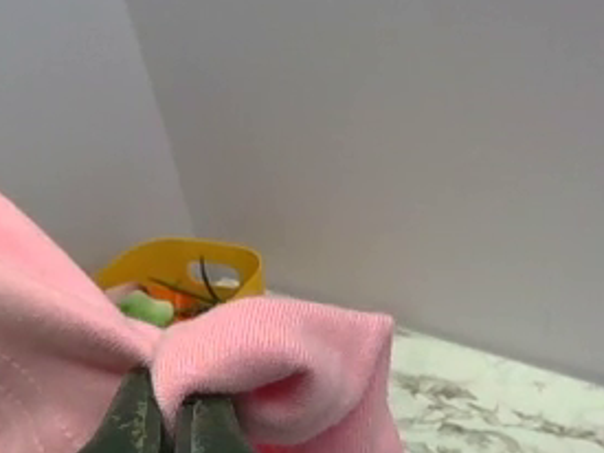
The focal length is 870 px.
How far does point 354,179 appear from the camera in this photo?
0.990 m

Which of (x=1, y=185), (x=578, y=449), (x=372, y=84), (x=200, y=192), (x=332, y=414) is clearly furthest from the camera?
(x=200, y=192)

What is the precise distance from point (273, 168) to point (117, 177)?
0.205 m

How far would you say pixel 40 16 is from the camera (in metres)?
0.972

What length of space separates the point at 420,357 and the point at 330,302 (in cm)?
16.8

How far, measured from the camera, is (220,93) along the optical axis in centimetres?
105.1

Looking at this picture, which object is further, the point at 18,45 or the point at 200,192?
the point at 200,192

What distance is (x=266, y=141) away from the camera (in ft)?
3.425

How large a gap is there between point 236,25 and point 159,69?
0.163 meters

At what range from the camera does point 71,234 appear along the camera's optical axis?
3.456 ft

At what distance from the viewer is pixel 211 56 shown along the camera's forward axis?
1.028 metres

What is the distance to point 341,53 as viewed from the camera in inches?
35.76

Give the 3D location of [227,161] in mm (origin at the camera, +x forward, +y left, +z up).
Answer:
(1111, 98, 82)

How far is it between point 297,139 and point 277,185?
0.085 m

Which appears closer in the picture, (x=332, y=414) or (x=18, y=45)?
(x=332, y=414)

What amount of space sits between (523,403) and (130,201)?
0.548 meters

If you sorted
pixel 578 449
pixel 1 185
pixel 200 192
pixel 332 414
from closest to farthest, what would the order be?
pixel 332 414, pixel 578 449, pixel 1 185, pixel 200 192

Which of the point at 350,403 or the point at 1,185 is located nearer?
the point at 350,403

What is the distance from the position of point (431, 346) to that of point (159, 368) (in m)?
0.912

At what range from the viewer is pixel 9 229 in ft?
0.557

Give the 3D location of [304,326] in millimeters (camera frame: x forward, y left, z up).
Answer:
(142, 0, -16)

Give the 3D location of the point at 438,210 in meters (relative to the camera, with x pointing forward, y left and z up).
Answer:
(0.938, -0.142, 0.017)

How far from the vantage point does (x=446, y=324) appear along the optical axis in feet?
3.349
